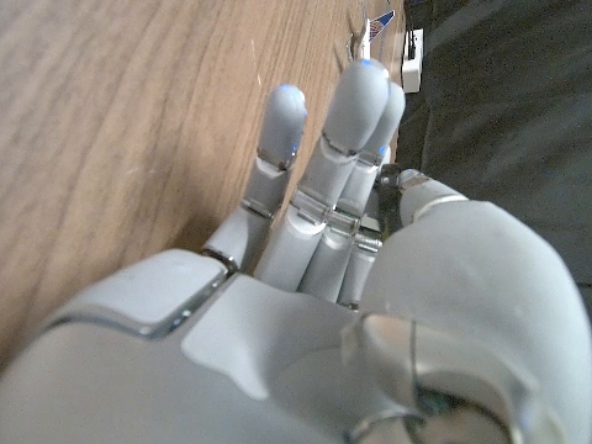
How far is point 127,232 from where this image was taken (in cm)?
11.4

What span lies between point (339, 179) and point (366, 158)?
20 mm

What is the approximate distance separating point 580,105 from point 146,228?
815 mm

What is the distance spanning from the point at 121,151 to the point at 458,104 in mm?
758

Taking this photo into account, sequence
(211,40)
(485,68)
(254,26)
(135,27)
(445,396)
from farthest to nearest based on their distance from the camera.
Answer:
(485,68) → (254,26) → (211,40) → (135,27) → (445,396)

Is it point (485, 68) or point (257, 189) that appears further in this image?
point (485, 68)

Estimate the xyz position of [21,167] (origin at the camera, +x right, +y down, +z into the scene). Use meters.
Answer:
(-0.075, -0.014, 0.089)

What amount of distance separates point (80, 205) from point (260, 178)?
5.8cm

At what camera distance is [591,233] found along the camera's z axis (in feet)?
1.44

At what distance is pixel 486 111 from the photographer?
0.61 m

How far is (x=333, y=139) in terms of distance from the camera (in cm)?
8.9

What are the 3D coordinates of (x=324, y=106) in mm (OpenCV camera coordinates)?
(30, -104, 269)

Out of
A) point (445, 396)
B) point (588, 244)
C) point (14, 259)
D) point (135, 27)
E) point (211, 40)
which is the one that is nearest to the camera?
point (445, 396)

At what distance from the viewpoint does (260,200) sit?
4.34 inches

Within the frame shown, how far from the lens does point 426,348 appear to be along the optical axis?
0.05m

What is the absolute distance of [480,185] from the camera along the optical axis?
556 mm

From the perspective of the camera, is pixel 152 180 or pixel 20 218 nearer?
pixel 20 218

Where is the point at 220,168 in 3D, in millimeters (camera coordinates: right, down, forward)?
(-39, -26, 154)

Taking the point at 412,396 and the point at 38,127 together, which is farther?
the point at 38,127

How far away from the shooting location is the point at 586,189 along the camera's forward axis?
465 millimetres

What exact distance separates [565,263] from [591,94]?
1.174 ft

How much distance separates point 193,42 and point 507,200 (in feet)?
2.05

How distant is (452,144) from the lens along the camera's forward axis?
2.030 feet
